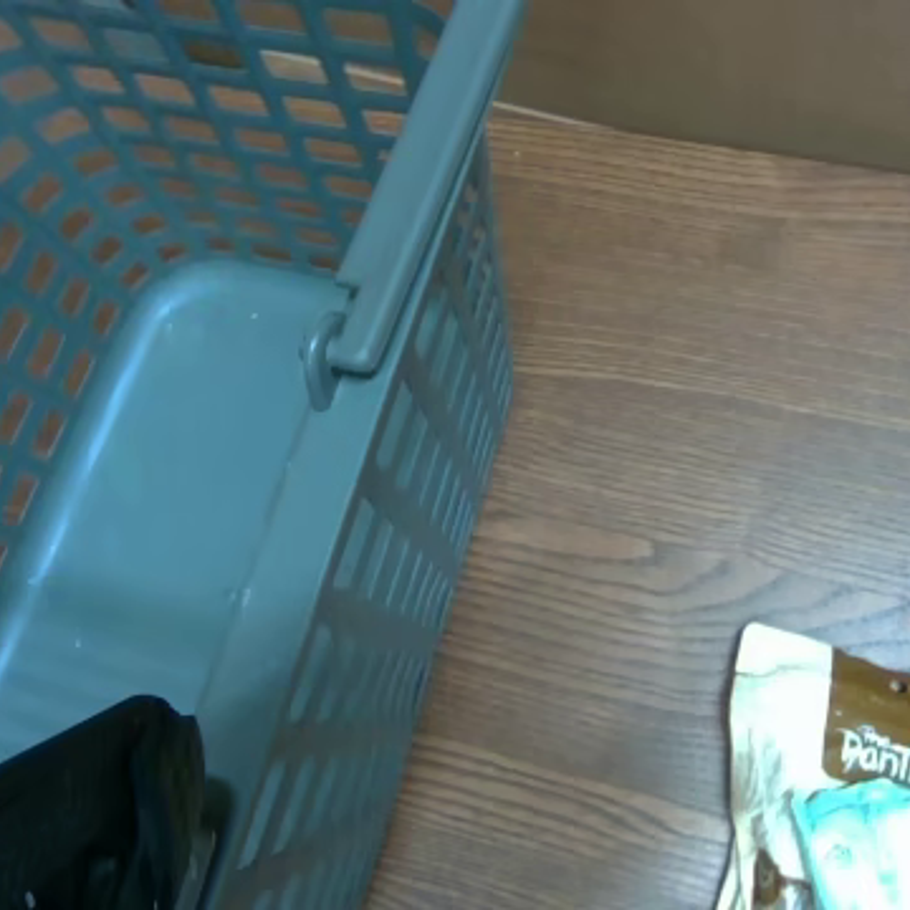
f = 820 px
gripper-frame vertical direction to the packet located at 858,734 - Down.
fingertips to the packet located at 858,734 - 31.7 cm.
